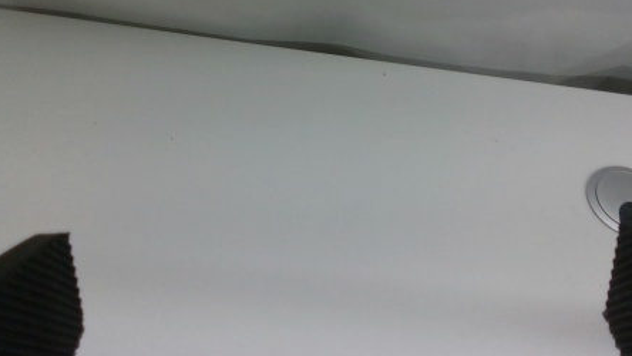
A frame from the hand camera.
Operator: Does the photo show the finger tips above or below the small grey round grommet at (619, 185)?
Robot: below
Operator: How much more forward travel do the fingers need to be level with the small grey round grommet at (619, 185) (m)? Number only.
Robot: 0.291
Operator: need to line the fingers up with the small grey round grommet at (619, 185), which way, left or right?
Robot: right
